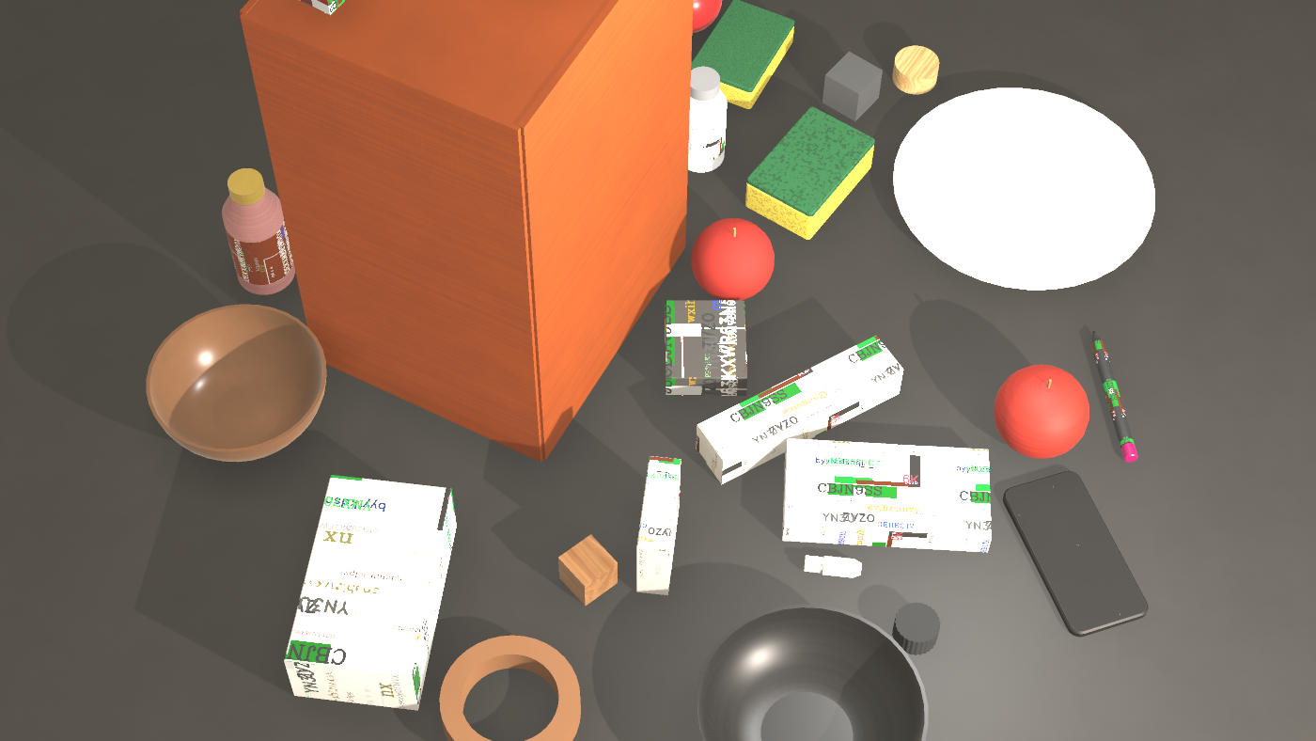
the sponge at (745, 50) vs point (352, 257) depth delta: 1.1 feet
the plate at (1024, 188) vs point (317, 631) depth delta: 1.1 feet
Euclidean distance the sponge at (745, 50) to the plate at (1024, 188): 1.0 feet
depth reading for the plug at (833, 566): 5.7 feet
point-to-point distance point (317, 631)–the plug at (833, 566): 1.4 feet
point (427, 512) → point (1120, 243) length: 2.2 feet
